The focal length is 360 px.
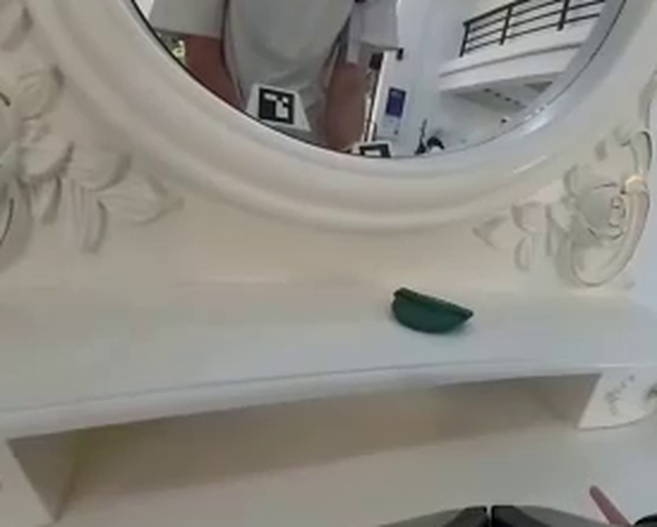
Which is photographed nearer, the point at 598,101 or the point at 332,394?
the point at 332,394

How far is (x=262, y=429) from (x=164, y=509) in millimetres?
86

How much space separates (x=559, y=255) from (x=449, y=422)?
201 millimetres

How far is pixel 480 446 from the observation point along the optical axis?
0.23m

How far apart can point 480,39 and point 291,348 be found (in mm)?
5243

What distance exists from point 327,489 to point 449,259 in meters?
0.20

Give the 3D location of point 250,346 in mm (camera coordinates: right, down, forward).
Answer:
(-42, 42, 196)

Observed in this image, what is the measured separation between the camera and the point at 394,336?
21.5 cm

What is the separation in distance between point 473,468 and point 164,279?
248mm

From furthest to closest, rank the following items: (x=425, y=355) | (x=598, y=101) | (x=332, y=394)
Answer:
(x=598, y=101)
(x=425, y=355)
(x=332, y=394)

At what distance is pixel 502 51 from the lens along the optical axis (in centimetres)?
362.7

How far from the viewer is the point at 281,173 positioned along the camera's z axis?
0.24 meters

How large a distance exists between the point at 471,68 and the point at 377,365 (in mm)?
4766

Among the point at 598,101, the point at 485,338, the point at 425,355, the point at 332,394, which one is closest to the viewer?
the point at 332,394

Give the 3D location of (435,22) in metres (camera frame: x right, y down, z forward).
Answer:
(1.061, -3.022, 4.130)

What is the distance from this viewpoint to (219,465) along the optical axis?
0.22 metres

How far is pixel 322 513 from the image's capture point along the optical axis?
0.19m

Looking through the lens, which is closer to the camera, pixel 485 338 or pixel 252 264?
pixel 485 338

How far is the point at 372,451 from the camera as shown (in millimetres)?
234

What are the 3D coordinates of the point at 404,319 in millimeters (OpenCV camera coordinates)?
(47, 35, 229)

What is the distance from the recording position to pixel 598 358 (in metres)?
0.20

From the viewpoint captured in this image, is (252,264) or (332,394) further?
(252,264)

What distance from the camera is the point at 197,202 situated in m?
0.25
